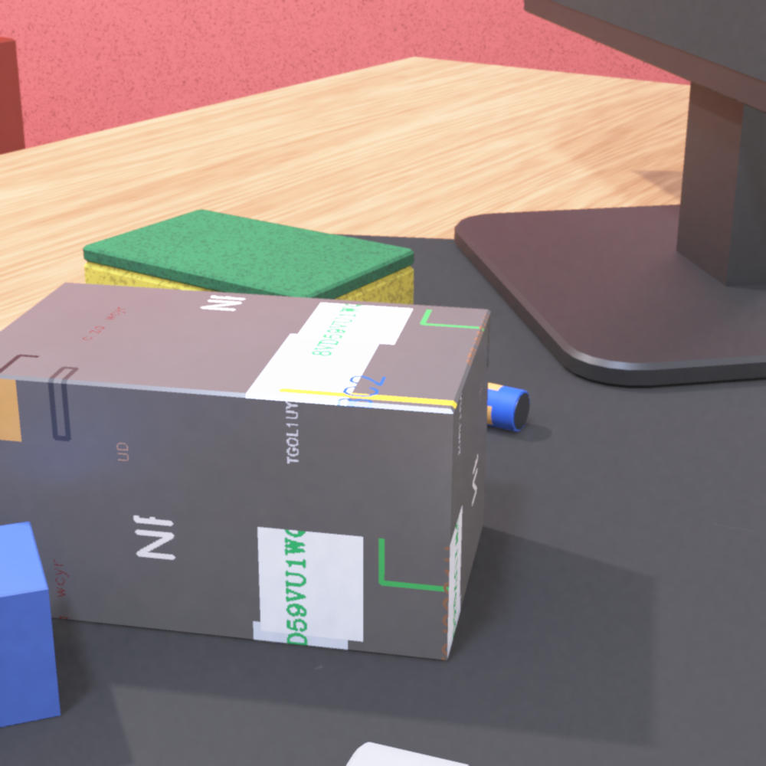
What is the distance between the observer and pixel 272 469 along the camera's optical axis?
33.4 cm

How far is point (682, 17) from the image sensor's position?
0.60 m

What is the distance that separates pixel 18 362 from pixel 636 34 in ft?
1.31

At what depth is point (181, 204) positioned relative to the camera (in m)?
0.77

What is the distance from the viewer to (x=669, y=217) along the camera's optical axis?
0.70 metres

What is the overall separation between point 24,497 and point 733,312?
0.32m

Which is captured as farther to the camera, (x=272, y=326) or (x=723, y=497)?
(x=723, y=497)

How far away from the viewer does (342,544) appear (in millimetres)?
338

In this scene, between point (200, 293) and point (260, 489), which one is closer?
point (260, 489)

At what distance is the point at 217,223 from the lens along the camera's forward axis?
22.74 inches

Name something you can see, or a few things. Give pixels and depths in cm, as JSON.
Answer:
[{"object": "box", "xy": [249, 463], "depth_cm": 33.4}]

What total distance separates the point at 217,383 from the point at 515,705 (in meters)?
0.10

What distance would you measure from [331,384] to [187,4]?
2.74m

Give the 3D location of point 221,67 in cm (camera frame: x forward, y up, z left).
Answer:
(299.0, 67.4, 34.5)

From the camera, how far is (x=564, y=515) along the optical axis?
0.42 metres

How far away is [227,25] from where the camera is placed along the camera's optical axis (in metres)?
2.96

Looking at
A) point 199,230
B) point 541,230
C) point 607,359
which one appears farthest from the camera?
point 541,230

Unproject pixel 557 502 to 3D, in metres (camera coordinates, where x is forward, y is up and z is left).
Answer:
(0.426, -0.037, -0.053)
